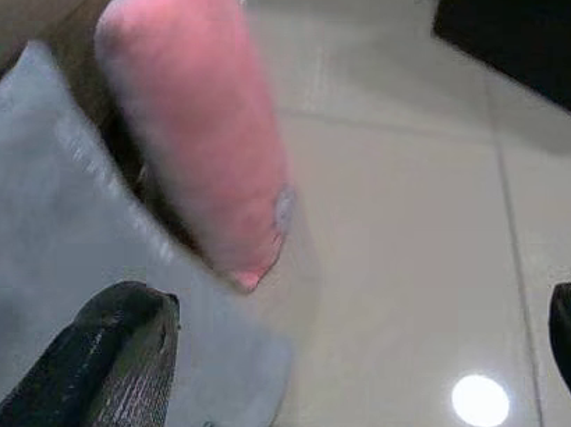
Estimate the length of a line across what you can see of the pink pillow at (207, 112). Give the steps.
True size: about 13.8 cm
Opposite edges: (141, 142), (266, 87)
Size in pixels = sqrt((266 - 141)^2 + (142 - 87)^2) = 137 px
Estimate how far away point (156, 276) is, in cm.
45.5
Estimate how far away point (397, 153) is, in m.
0.89
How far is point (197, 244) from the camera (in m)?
0.69
